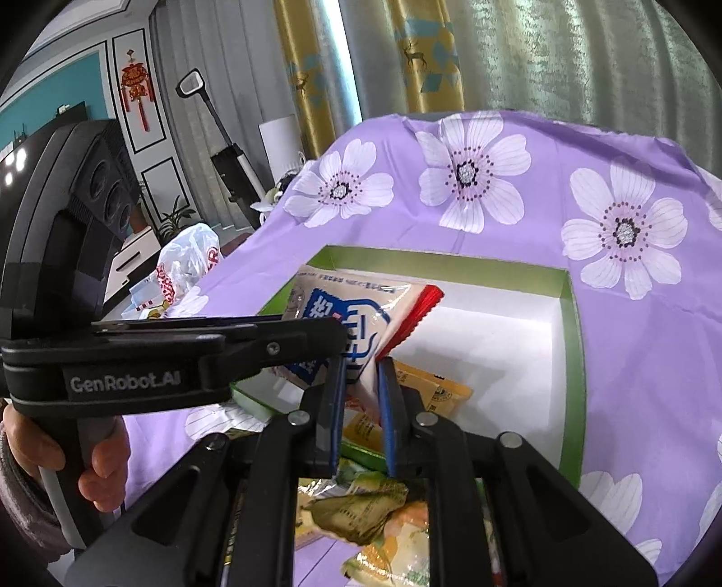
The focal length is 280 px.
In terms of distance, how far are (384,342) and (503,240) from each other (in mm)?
384

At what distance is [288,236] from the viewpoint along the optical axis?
0.519 meters

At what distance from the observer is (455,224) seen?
1.584 ft

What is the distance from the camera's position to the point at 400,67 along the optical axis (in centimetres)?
74.2

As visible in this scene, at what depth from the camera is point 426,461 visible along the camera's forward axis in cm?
6.2

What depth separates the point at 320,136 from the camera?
105.4cm

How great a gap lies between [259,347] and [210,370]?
2.3 centimetres

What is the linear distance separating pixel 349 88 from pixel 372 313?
3.435 ft

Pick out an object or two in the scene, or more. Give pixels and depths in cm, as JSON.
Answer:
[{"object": "box", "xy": [569, 361], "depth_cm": 16.3}, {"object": "white plastic bag", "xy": [190, 262], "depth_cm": 71.9}]

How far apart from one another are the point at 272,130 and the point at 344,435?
113.5cm

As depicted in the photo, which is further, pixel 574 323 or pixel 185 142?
pixel 185 142

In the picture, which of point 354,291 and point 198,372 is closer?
point 198,372

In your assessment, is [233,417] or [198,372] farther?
[233,417]

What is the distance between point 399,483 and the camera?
13.6cm

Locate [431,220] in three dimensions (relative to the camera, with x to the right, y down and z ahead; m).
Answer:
(0.133, -0.145, 0.511)

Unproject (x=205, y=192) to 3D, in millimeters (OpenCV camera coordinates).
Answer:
(-1268, -828, 1870)

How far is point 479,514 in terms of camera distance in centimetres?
3.9

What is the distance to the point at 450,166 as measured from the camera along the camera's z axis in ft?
1.424
